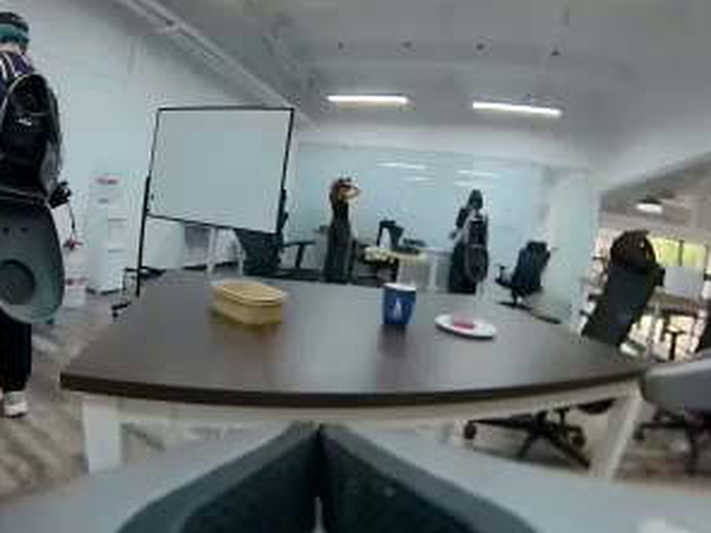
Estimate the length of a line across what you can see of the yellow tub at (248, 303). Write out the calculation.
Physical span ~ 15.7 cm
Edges: (212, 303), (282, 303)
Span in pixels = 282 - 212 = 70 px
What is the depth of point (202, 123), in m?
2.719
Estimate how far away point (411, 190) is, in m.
6.078
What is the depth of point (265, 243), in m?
3.103
